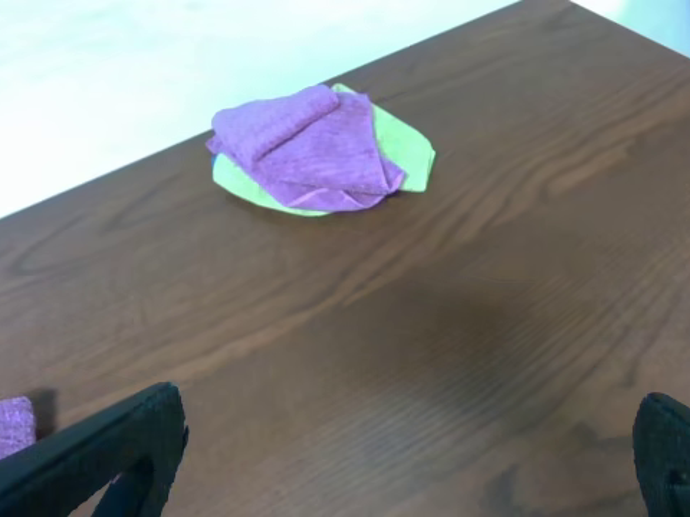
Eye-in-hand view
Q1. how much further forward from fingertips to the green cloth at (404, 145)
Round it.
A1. It's 42 centimetres.

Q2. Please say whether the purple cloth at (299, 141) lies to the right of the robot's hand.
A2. No

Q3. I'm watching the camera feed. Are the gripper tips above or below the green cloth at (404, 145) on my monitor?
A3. In the frame, the gripper tips are below the green cloth at (404, 145).

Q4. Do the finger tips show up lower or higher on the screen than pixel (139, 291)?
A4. In the image, the finger tips appear lower than pixel (139, 291).

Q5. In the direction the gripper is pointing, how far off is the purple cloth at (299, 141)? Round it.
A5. 39 centimetres along the approach axis.

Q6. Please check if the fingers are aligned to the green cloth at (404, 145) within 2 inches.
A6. Yes

